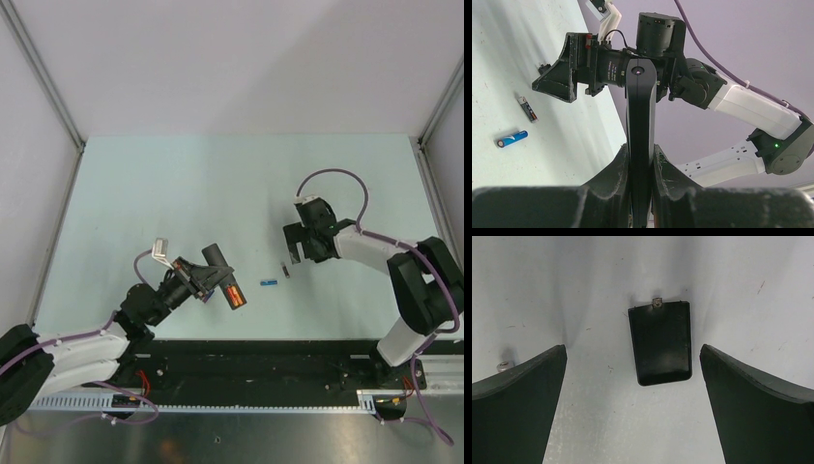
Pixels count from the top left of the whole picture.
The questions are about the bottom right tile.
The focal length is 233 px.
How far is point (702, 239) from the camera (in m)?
0.14
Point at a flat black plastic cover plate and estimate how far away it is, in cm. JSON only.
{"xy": [661, 345], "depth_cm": 15.8}
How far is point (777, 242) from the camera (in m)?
0.14
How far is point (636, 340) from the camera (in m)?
0.16
